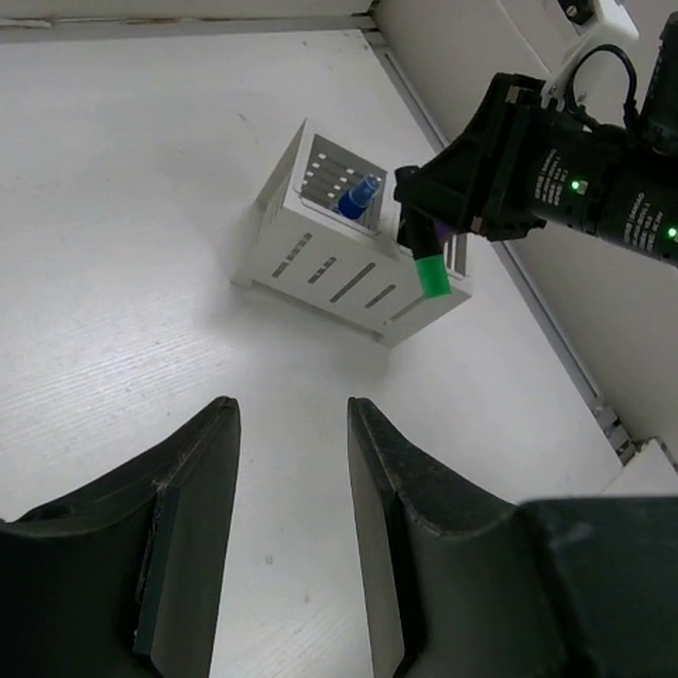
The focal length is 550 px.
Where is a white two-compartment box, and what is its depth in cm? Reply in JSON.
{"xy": [345, 267], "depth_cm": 48.5}
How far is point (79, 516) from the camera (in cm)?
7.1
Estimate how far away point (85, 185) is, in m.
0.504
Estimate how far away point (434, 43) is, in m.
0.777
